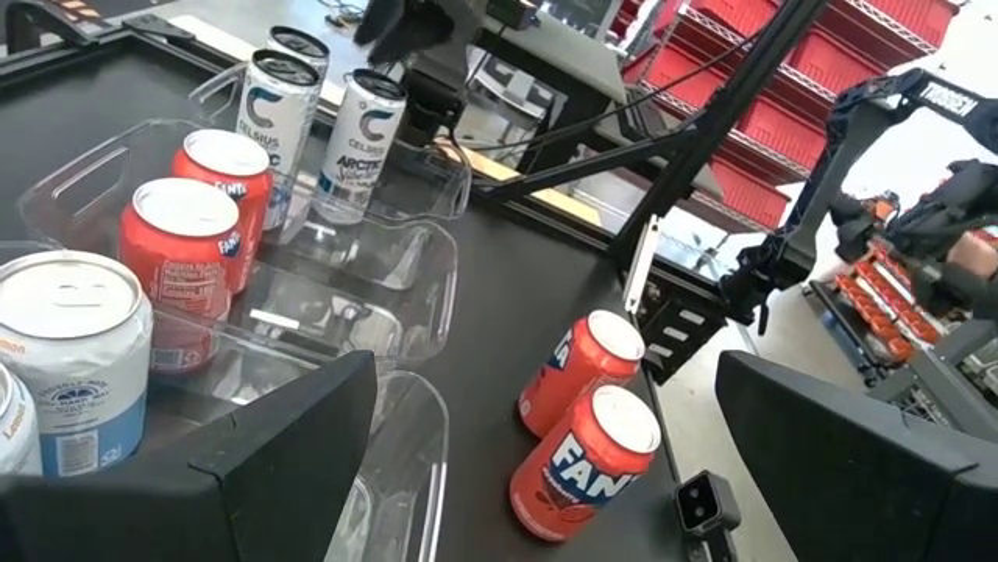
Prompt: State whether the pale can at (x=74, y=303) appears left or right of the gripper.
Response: Left.

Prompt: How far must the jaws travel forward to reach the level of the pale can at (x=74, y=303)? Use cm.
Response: 11.0 cm.

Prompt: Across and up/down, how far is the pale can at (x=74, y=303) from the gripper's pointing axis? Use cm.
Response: Left 20.2 cm and down 2.8 cm.

